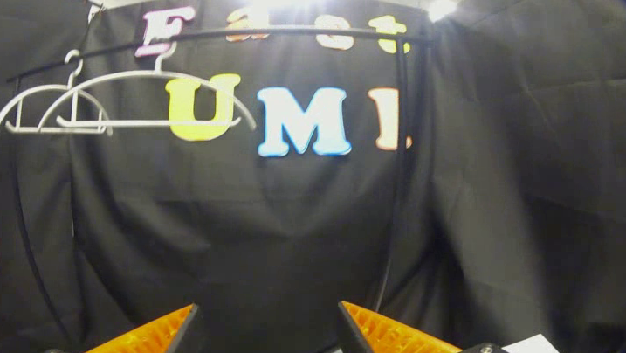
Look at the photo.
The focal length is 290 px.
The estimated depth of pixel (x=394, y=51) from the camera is 1.121 m.
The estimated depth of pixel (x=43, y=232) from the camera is 0.744 m.
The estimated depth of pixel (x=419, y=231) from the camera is 1.043 m.
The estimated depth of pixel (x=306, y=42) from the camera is 1.090 m.
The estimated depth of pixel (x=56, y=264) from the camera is 0.792 m.
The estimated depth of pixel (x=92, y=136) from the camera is 0.928 m.
